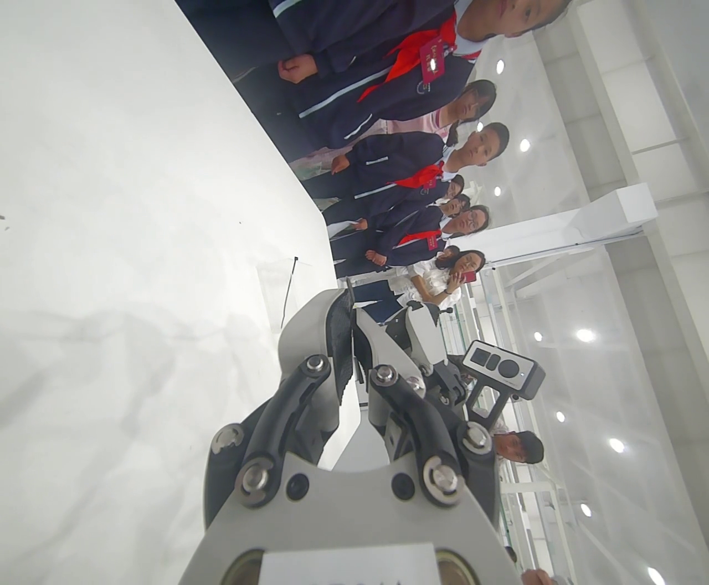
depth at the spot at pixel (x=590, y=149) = 8 feet.
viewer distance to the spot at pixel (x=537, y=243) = 8 feet.
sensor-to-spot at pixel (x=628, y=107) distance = 6 feet.
